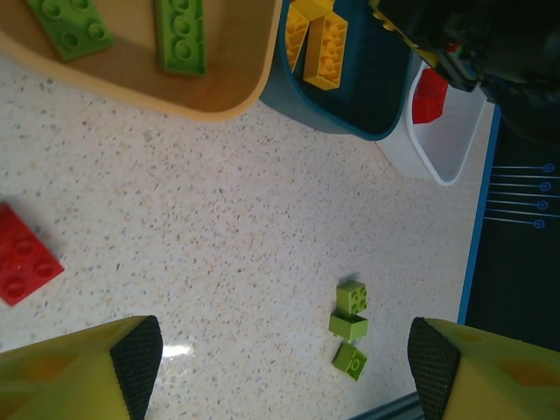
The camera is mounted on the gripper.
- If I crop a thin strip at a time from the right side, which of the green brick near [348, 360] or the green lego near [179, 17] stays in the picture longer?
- The green lego
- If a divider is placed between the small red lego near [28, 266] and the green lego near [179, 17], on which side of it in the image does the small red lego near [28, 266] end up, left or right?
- Left
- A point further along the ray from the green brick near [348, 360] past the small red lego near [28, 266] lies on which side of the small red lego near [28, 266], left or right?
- Left
